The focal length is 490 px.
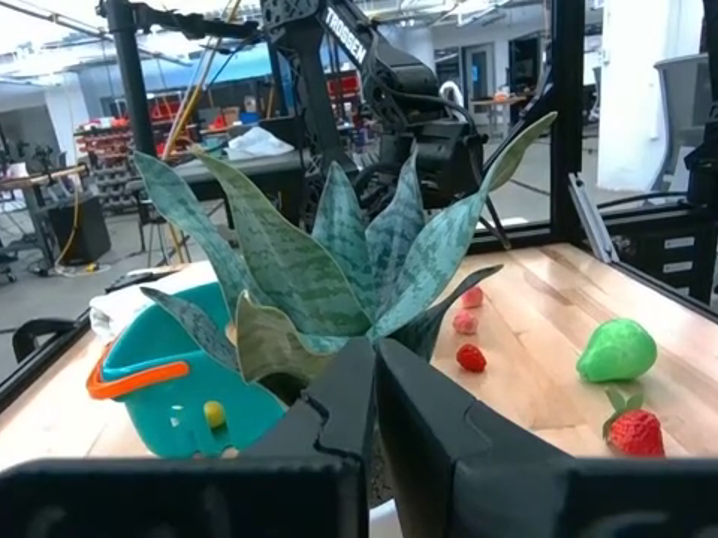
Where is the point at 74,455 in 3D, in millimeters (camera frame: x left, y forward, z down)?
(262, 424, 172)

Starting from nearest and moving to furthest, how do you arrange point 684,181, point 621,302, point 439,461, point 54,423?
point 439,461, point 54,423, point 621,302, point 684,181

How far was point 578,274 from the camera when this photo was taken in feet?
2.142

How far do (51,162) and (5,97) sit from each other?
78.2cm

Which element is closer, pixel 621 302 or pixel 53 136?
pixel 621 302

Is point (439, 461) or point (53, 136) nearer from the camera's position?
point (439, 461)

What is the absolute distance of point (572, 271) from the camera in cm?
66.1

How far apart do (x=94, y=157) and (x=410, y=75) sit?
4.025 meters

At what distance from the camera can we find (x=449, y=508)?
0.060 meters

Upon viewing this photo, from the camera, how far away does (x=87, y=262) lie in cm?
388.5

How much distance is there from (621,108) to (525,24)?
1224 mm

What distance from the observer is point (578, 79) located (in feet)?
2.323

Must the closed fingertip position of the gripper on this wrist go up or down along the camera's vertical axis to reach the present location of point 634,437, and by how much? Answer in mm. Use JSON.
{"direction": "down", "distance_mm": 98}

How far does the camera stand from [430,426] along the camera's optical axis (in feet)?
0.218

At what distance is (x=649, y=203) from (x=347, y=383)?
3.076 ft

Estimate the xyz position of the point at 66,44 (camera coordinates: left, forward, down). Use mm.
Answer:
(2546, 4046, -1961)

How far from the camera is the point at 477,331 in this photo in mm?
537

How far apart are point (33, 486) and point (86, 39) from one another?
16.825ft

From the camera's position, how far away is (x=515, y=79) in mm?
4266

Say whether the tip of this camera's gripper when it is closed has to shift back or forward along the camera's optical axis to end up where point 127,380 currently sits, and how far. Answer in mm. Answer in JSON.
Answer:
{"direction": "forward", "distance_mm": 225}

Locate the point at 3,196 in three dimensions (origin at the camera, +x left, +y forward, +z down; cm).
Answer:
(302.7, 391.4, -61.8)

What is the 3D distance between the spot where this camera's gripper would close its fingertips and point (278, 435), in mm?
49

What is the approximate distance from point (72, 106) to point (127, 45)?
4.297 m

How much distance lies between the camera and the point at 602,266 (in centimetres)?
66.6

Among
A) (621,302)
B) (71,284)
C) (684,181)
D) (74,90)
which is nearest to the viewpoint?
(621,302)

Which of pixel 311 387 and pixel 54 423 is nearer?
pixel 311 387

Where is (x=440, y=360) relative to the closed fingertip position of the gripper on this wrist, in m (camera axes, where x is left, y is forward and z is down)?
(-0.077, 0.376, 0.071)
